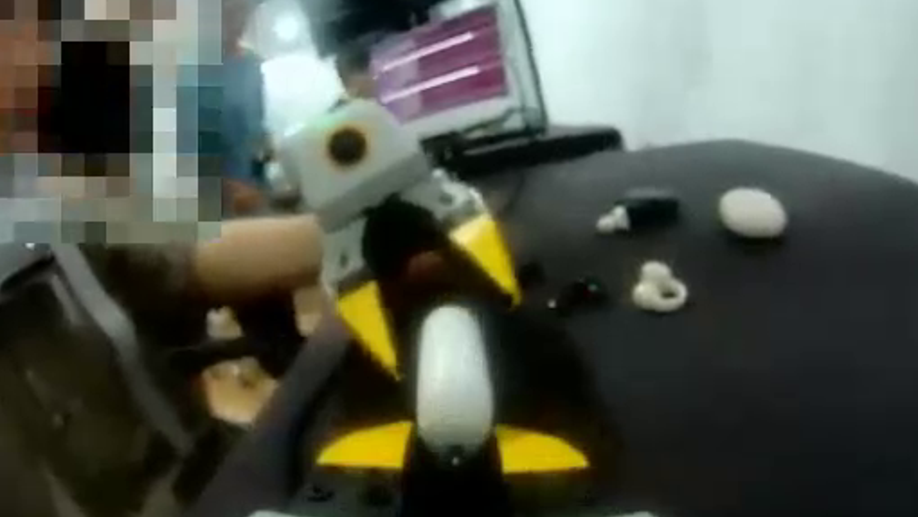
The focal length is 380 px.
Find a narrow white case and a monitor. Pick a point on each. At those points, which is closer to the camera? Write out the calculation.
Narrow white case: pixel (454, 377), depth ~ 8.7 cm
Monitor: pixel (418, 17), depth ~ 77.1 cm
Comparison: 8.7 < 77.1
Answer: narrow white case
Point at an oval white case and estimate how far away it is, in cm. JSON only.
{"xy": [751, 208], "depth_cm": 20.7}
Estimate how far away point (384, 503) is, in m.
0.07
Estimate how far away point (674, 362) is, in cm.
13.5
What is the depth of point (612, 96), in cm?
126.2
